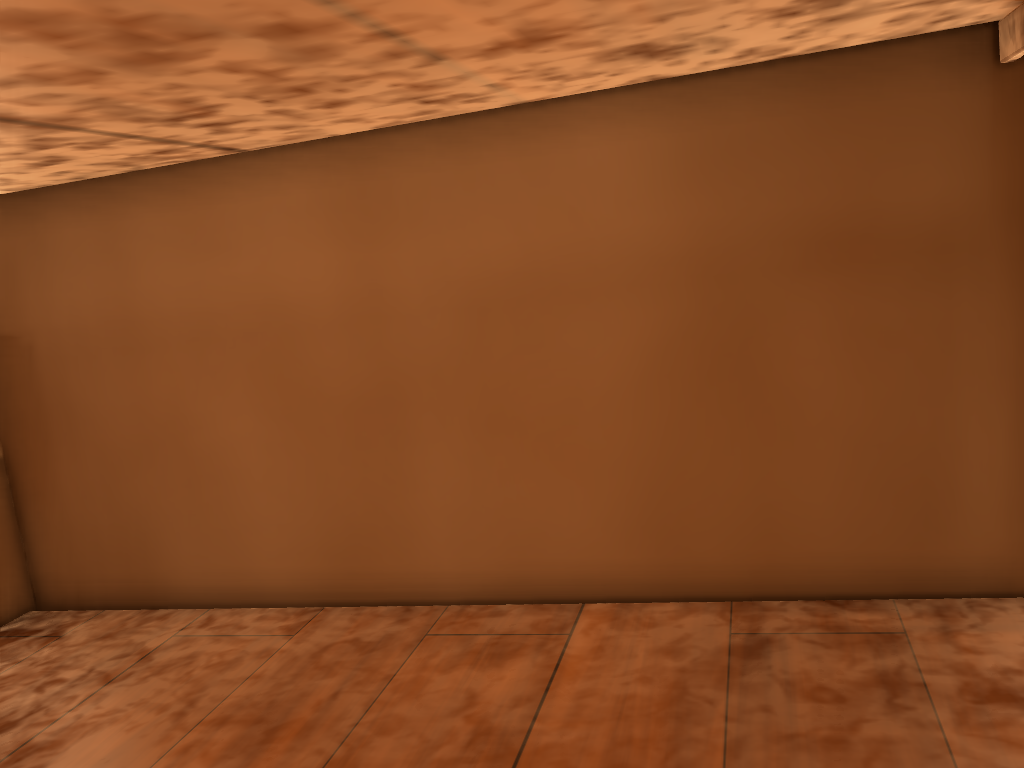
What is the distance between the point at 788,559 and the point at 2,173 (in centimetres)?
74.5

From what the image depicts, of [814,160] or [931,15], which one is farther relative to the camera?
[814,160]

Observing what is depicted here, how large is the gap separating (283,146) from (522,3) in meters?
0.43

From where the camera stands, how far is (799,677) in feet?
2.05

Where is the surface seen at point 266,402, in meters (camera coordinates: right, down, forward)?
(-0.238, 0.018, 0.859)

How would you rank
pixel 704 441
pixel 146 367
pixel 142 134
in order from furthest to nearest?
1. pixel 146 367
2. pixel 704 441
3. pixel 142 134

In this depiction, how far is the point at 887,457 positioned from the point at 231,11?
0.59m

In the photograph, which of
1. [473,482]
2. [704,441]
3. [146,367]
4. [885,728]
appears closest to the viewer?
[885,728]

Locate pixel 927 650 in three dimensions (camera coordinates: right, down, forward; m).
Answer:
(0.301, 0.193, 0.641)

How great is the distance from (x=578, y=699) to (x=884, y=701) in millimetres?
205

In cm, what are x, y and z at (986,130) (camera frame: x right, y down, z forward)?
(35.4, -18.9, 66.1)

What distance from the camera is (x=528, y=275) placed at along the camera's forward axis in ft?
2.53

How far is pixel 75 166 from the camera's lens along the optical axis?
76.3cm

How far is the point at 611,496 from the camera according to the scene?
0.79 m

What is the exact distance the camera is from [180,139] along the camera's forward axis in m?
0.69

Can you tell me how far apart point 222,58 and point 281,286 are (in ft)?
1.26

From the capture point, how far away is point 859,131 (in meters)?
0.68

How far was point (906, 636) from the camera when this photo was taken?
26.17 inches

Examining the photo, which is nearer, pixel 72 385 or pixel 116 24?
pixel 116 24

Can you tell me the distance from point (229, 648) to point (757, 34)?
665mm

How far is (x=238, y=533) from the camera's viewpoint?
895 millimetres

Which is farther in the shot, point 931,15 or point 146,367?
point 146,367

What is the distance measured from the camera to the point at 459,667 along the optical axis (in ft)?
2.32
